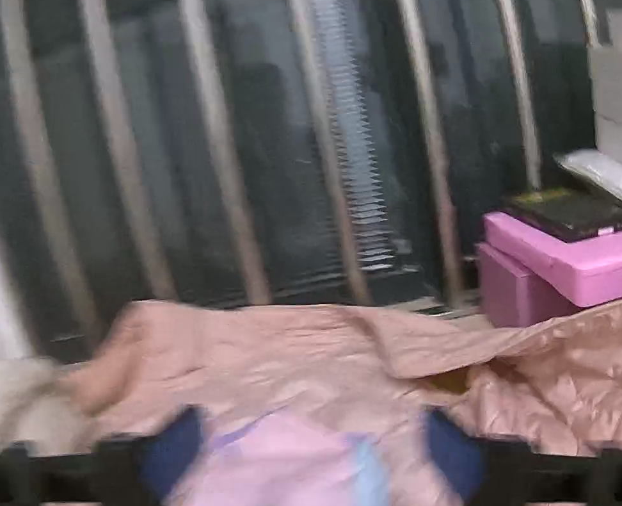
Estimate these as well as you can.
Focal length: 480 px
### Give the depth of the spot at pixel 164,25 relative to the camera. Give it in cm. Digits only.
58.4

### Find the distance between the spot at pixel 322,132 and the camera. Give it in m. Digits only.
0.581

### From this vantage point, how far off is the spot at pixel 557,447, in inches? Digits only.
12.6

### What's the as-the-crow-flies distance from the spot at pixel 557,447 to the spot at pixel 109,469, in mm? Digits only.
360

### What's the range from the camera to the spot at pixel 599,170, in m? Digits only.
0.477

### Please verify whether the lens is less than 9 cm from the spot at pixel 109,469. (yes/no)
yes

